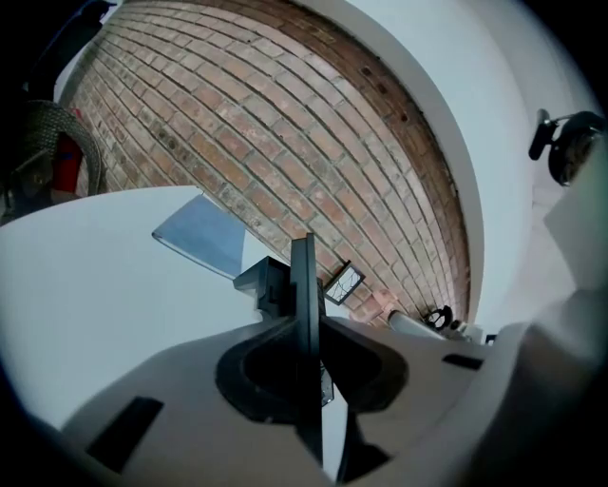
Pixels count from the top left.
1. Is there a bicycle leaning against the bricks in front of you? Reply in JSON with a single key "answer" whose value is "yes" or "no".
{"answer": "no"}
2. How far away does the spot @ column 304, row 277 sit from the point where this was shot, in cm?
11
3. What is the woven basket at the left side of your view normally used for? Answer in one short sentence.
It is normally used for holding or storing things.
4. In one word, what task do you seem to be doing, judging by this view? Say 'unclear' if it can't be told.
Unclear
